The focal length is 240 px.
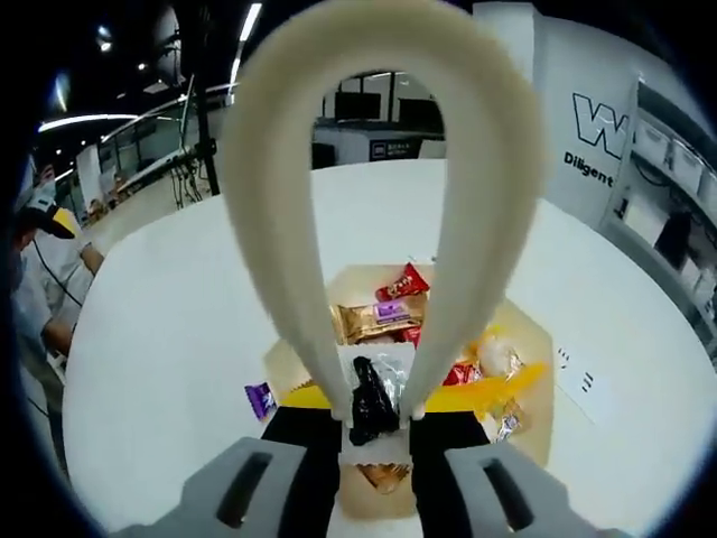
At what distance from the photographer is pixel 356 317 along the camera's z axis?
0.598ft

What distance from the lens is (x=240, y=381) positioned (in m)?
0.153

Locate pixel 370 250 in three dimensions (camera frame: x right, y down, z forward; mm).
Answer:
(-1, -37, 294)

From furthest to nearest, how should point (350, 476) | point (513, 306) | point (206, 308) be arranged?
point (206, 308) > point (513, 306) > point (350, 476)

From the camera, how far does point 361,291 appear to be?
0.213 meters

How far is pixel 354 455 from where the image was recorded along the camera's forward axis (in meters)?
0.103

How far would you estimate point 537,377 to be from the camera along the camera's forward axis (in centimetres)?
13.2

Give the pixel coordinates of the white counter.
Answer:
(168, 336)

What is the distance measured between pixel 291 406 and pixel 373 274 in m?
0.153

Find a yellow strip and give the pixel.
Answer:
(482, 395)

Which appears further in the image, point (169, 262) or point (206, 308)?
point (169, 262)

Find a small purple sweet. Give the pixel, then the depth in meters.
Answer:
(260, 398), 0.138 meters

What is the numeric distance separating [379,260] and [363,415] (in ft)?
0.634

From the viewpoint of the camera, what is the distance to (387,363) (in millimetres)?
137

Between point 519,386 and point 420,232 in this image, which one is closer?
point 519,386

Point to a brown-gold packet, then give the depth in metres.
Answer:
[375,319], 0.178 metres

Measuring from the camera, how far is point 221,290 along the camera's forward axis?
22.7 centimetres

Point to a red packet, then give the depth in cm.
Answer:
(401, 283), 20.3 cm

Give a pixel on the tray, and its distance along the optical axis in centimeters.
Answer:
(527,336), 16.9 centimeters

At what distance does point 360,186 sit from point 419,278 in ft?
1.166

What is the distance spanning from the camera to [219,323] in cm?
19.3

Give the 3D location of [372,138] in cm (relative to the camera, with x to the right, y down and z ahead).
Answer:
(0.9, -122.8, 179.1)

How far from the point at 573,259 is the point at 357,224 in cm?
39.3
